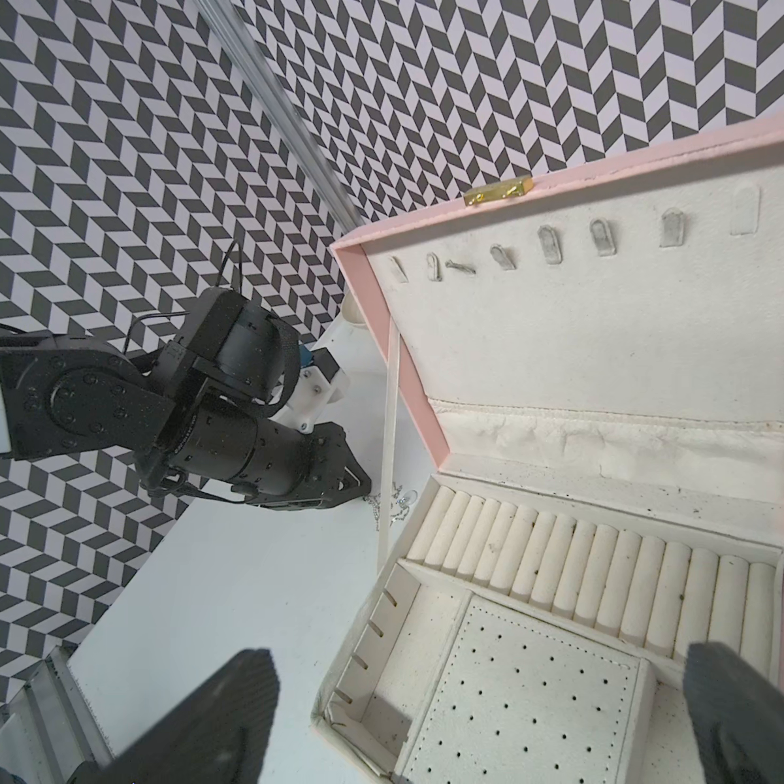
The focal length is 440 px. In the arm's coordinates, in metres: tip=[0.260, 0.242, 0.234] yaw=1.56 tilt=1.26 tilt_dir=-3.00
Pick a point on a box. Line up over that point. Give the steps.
Box: at (605, 308)
Going straight down, the gripper lands at: (599, 763)
Gap right in the image ≈ 0.058 m
Gap up in the image ≈ 0.152 m
Image right, in the arm's axes = (cos(yaw), sin(yaw)) = (cos(1.56), sin(1.56)) = (0.011, 1.000)
Image up, in the arm's axes = (-sin(yaw), cos(yaw)) = (-1.000, 0.011)
Move = gap right × image right + gap up × image up = 0.058 × (0.011, 1.000) + 0.152 × (-1.000, 0.011) = (-0.151, 0.060) m
Goal = tip + move = (0.260, 0.242) + (-0.151, 0.060) = (0.109, 0.302) m
Length of the move = √((-0.151)² + 0.060²) = 0.162 m
Already lined up (within 0.02 m)? 0.162 ≥ 0.02, so no
